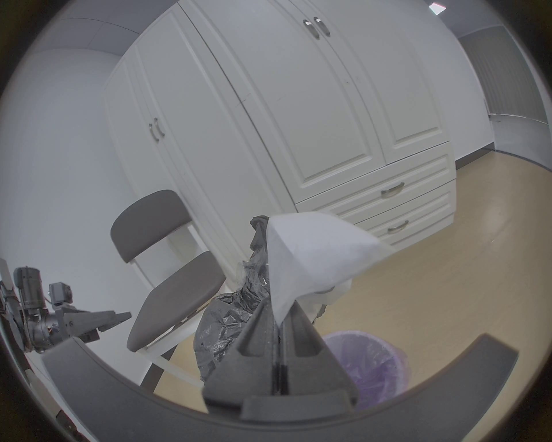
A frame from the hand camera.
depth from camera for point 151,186 63.6 centimeters.
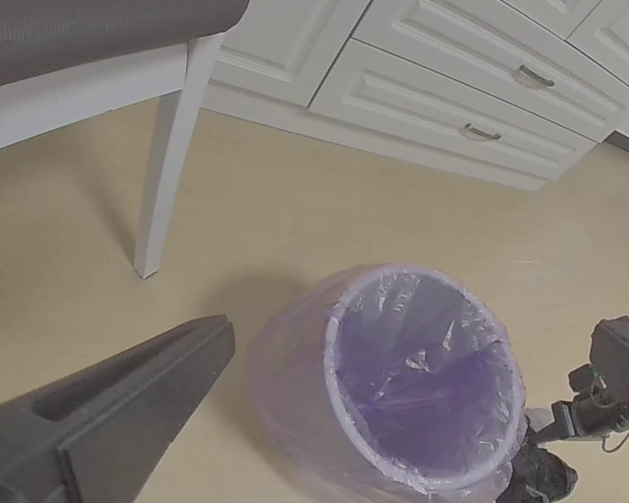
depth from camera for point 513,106 75.2 centimeters.
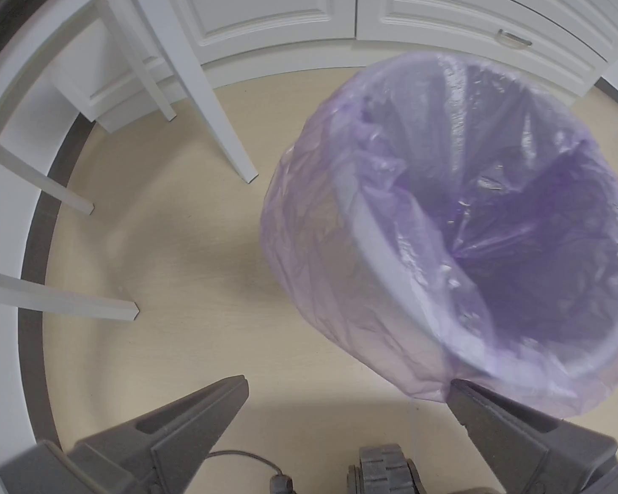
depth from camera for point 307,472 22.7 centimeters.
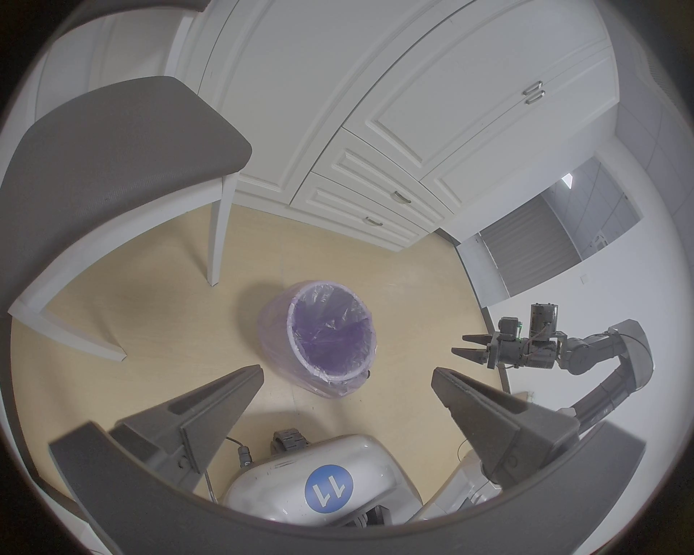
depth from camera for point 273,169 54.7 centimeters.
